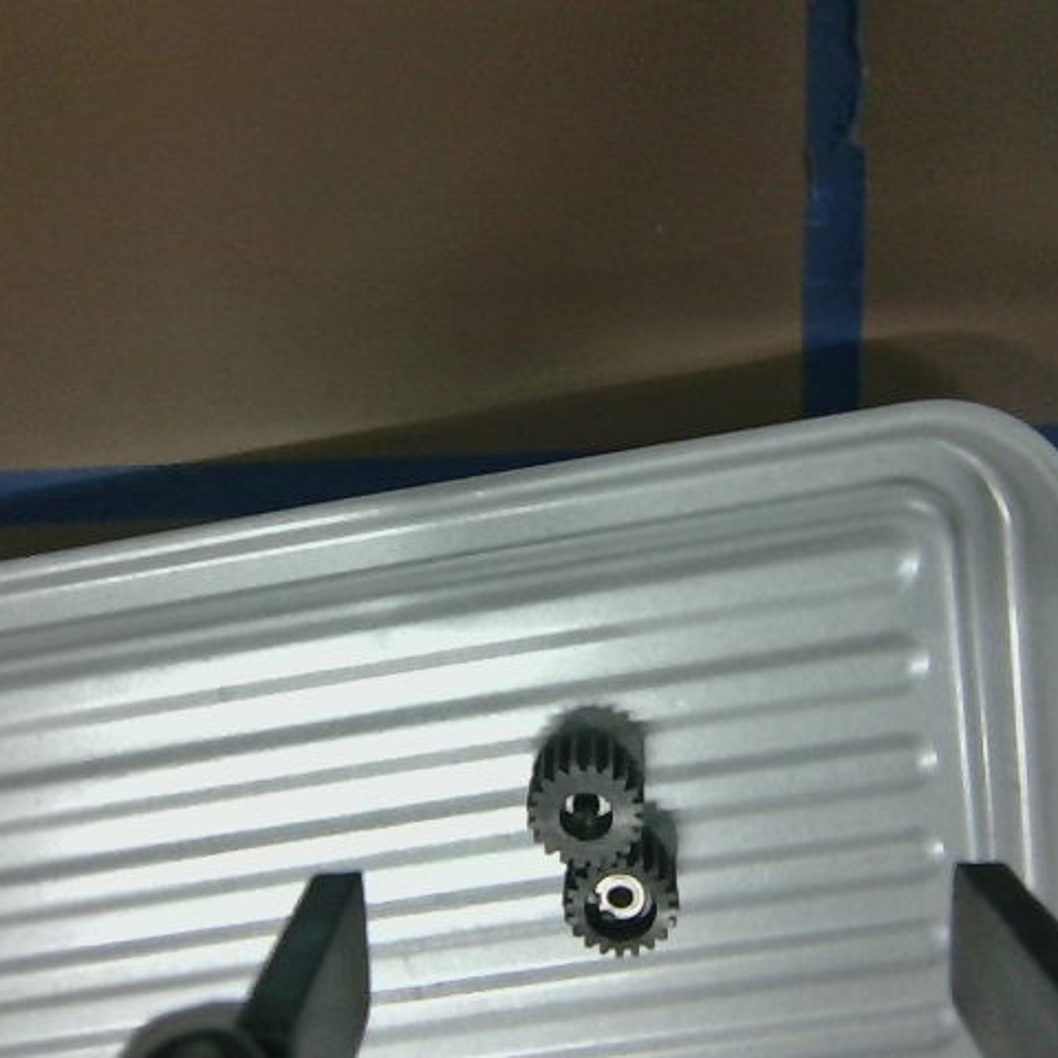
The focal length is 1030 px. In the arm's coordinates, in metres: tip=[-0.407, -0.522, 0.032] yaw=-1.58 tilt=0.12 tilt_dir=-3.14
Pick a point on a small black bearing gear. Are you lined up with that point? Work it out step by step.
Small black bearing gear: at (585, 787)
Spot straight below the gripper: (642, 817)
Gap right in the image ≈ -0.010 m
Gap up in the image ≈ 0.006 m
Image right, in the arm's axes = (cos(yaw), sin(yaw)) = (cos(-1.58), sin(-1.58)) = (-0.009, -1.000)
Image up, in the arm's axes = (-sin(yaw), cos(yaw)) = (1.000, -0.009)
Move = gap right × image right + gap up × image up = -0.010 × (-0.009, -1.000) + 0.006 × (1.000, -0.009) = (0.006, 0.010) m
Goal = tip + move = (-0.407, -0.522) + (0.006, 0.010) = (-0.401, -0.512) m
Distance to move = √(0.006² + 0.010²) = 0.012 m
Lined up (within 0.02 m)? 0.012 < 0.02, so yes
